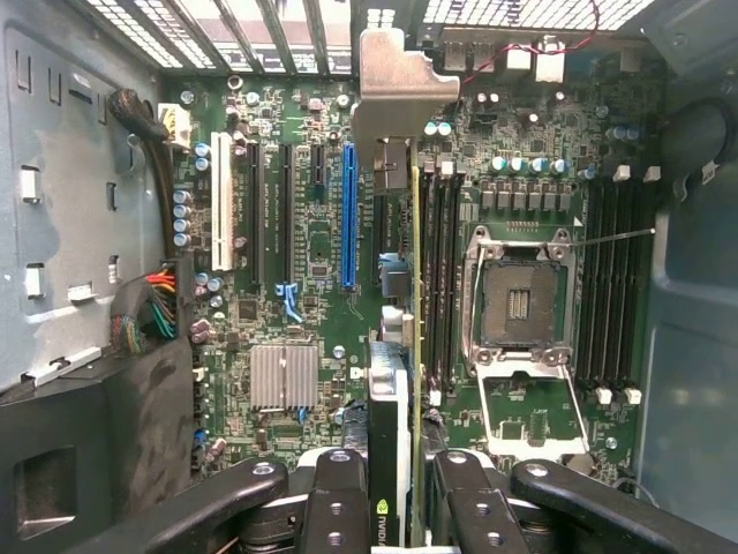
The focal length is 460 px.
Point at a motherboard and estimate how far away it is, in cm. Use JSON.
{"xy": [536, 172], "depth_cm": 29.7}
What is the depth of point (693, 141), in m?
0.272
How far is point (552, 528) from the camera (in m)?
0.094
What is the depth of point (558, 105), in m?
0.297
